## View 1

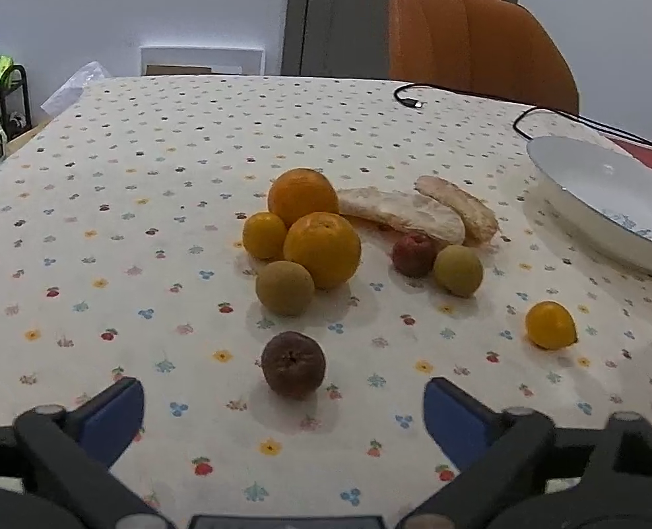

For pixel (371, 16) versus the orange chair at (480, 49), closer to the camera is the orange chair at (480, 49).
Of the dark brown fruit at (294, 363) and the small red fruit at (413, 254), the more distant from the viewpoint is the small red fruit.
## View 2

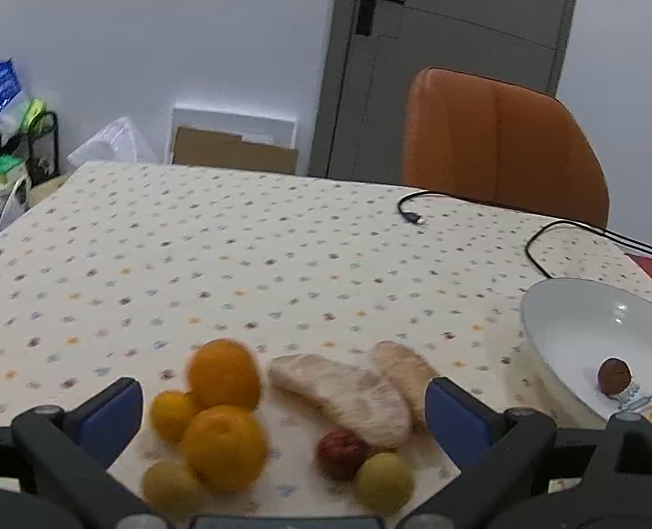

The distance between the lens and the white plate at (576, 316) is 37.2 centimeters.
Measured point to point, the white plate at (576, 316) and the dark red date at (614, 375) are 7.8 centimeters apart.
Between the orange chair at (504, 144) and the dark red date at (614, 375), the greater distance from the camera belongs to the orange chair.
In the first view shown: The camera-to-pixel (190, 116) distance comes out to 45.4 centimeters.
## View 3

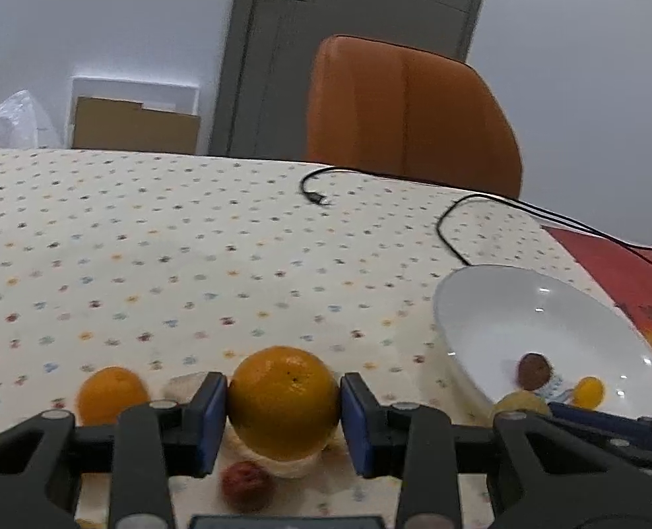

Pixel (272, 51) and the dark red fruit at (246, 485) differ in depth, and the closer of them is the dark red fruit at (246, 485).
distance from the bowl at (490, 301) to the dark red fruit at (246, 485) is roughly 25.4 centimeters
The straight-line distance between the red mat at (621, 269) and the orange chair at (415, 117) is 41.9 centimeters.
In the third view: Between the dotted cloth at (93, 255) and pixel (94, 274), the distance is 2.6 centimeters.
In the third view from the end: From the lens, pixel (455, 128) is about 52.3 centimeters away.
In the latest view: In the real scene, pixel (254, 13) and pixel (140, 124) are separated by 55.7 centimeters, point to point.
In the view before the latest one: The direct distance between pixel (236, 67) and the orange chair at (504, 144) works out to 117.0 centimeters.
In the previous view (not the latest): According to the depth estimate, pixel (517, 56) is 165.0 centimeters from the camera.
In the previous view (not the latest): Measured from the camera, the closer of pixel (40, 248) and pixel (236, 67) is pixel (40, 248).
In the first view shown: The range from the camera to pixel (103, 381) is 18.7 centimeters.
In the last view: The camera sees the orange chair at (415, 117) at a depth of 80.2 centimeters.
